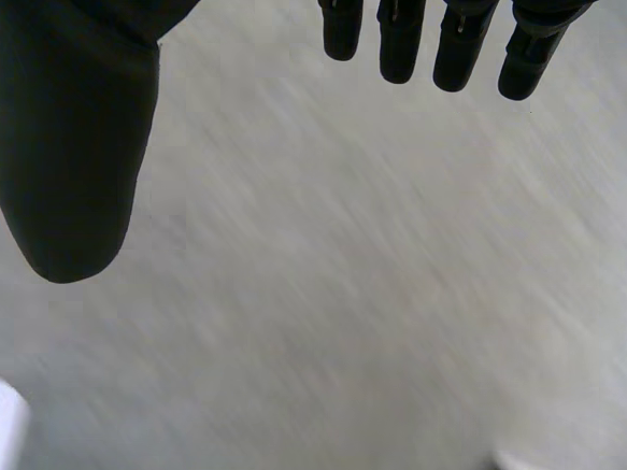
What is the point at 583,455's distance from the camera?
1250 mm

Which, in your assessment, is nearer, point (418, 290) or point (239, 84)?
point (239, 84)

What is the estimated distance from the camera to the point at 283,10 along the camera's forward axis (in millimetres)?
582

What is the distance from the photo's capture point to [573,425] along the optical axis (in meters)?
1.19

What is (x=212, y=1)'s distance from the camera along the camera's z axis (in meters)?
0.54

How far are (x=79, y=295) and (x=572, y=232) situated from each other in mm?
1022

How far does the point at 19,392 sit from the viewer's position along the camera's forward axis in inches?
20.76

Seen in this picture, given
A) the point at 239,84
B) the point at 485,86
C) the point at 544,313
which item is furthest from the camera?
the point at 544,313

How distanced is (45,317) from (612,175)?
119.8 centimetres

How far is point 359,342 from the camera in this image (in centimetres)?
76.2

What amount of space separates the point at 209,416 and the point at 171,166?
384 mm

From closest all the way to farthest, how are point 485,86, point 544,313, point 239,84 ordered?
point 239,84 < point 485,86 < point 544,313

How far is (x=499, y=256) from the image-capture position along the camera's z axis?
2.912ft

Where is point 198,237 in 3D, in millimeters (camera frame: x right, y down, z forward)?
(-160, 3, 593)

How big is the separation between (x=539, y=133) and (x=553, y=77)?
0.11 meters

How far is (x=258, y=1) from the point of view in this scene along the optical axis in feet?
1.85

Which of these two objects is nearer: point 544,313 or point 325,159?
point 325,159

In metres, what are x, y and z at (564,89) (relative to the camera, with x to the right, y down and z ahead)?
(0.528, -0.306, 0.872)

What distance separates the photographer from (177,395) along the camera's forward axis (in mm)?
625

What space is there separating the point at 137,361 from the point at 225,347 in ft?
0.41

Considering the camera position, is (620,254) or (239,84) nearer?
(239,84)

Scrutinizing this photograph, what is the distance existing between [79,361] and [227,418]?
0.788 ft

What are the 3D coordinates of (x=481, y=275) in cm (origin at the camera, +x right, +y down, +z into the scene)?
(34.8, 8.5, 87.3)
